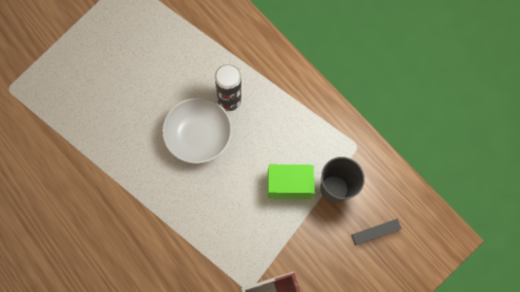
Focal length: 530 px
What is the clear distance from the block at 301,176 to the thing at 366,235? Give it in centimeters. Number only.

10.8

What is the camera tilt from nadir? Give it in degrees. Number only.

17

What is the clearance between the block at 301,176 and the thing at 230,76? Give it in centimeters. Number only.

15.6

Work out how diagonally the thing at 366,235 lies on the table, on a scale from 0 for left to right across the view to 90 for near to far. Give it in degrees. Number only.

19

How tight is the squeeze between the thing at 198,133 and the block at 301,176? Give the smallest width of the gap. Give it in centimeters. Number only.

9.6

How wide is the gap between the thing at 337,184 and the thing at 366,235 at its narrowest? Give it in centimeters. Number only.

6.8

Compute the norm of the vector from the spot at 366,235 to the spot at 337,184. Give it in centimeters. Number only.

11.8

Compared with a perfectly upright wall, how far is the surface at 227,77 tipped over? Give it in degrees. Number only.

90

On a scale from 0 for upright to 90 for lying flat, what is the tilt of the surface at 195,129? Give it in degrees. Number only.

90

